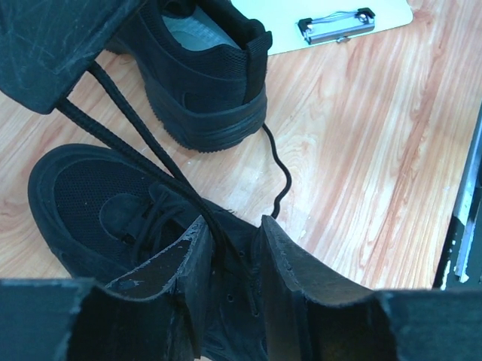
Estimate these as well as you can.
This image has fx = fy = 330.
If the photo were a map with north at the top, would the insole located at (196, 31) be south of the black shoe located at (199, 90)? No.
If objects in the photo were listed from top to bottom, which of the black shoe or the insole would come earlier? The insole.
